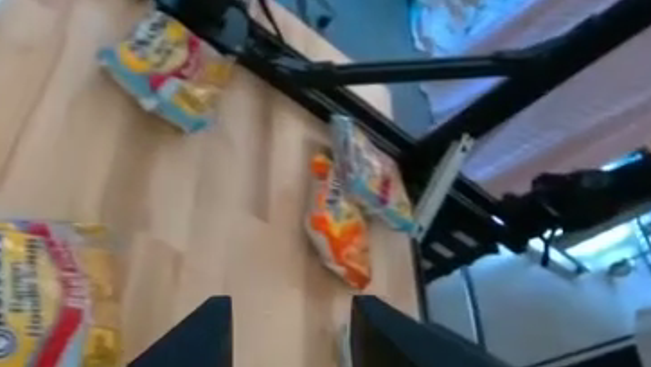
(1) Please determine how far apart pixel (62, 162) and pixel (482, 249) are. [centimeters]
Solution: 69.7 centimeters.
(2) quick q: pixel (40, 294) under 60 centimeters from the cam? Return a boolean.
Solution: True
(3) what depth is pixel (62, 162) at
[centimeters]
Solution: 44.0 centimeters.
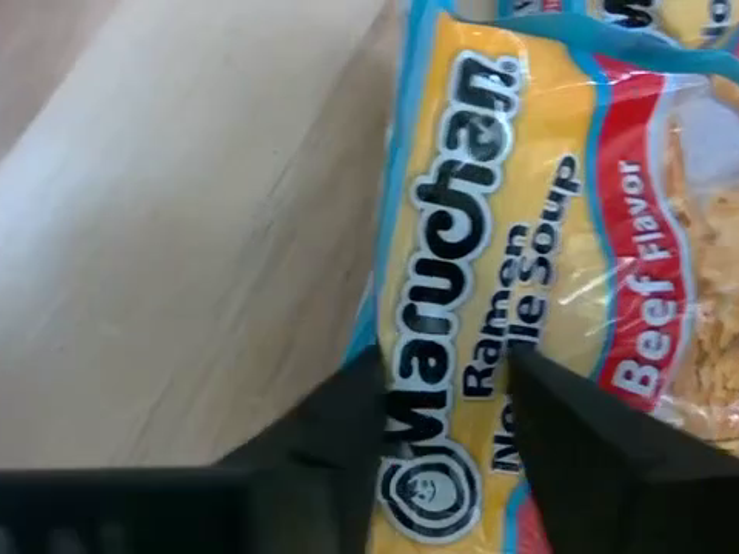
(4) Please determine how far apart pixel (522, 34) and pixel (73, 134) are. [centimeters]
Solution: 8.3 centimeters.
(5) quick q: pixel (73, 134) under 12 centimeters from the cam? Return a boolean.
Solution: True
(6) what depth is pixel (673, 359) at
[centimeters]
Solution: 10.2 centimeters.
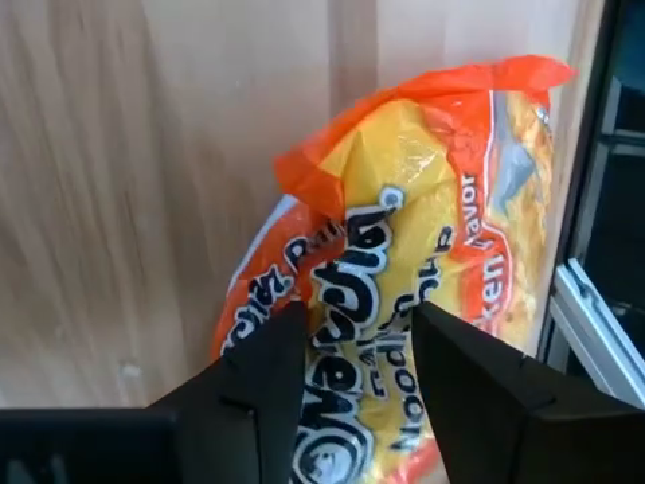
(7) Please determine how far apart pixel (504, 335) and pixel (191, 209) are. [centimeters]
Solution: 9.0 centimeters.
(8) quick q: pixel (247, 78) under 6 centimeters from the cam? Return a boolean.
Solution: False
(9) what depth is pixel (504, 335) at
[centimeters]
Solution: 12.2 centimeters.
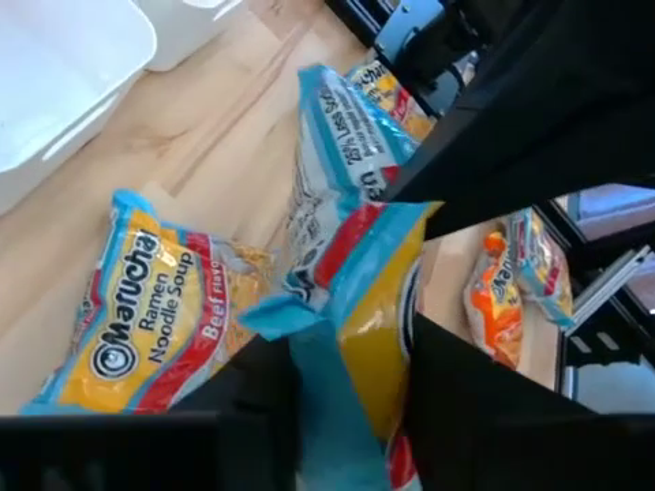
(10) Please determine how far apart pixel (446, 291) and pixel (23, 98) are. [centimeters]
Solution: 40.2 centimeters.
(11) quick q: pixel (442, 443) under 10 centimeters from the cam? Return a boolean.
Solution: True
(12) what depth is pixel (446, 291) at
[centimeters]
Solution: 47.3 centimeters.
